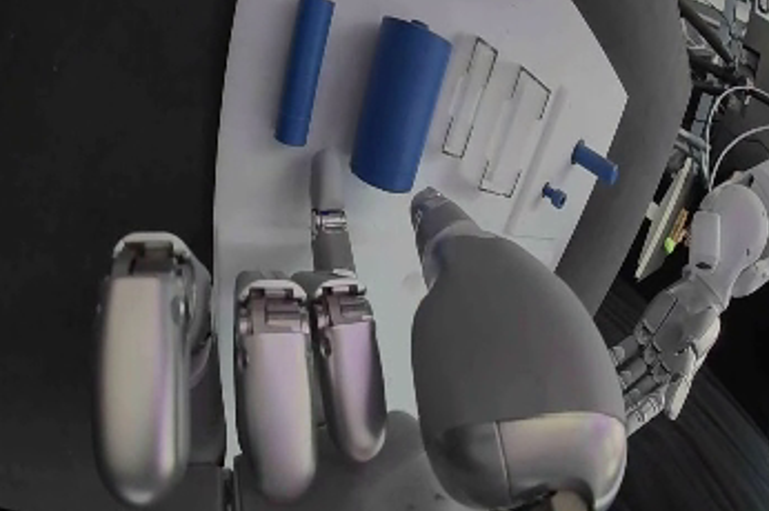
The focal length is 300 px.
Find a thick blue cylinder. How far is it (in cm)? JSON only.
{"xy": [410, 65], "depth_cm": 11.2}
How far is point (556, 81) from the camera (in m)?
0.201
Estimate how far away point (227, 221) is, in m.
0.131
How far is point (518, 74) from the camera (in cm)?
15.5
